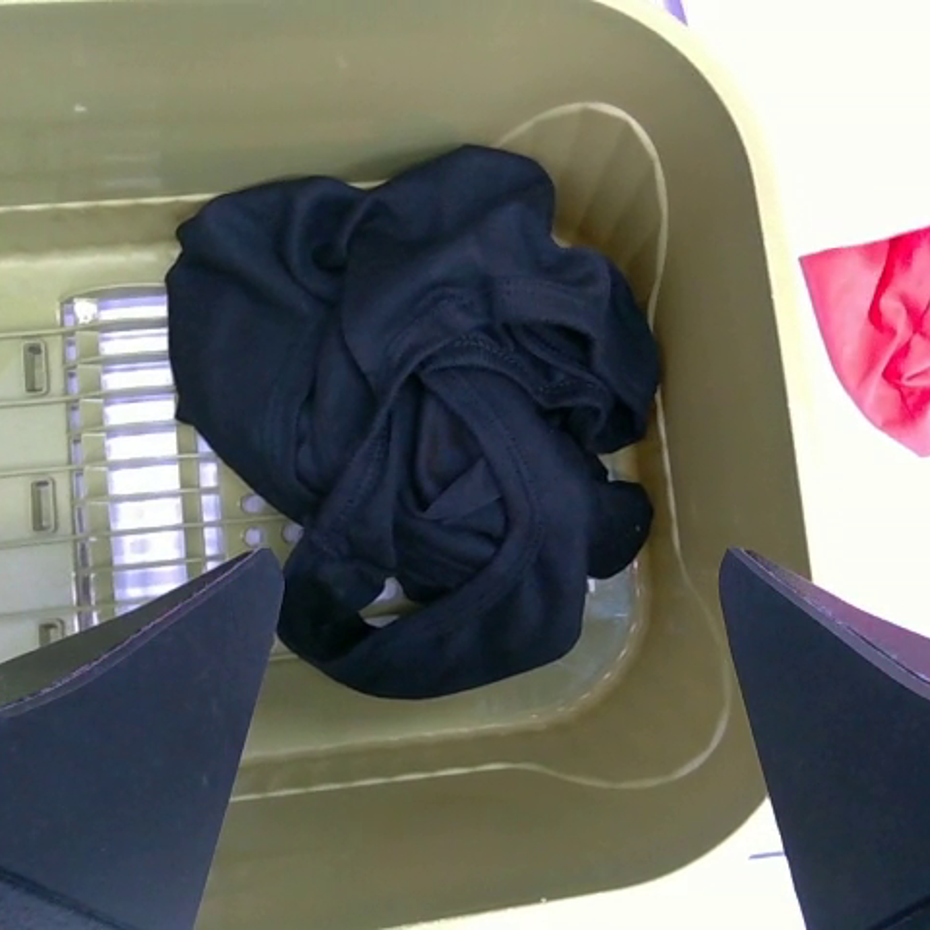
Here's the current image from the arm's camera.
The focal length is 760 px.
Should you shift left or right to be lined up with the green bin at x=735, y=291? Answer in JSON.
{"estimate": "right"}
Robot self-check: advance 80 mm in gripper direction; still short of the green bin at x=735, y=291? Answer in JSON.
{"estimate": true}
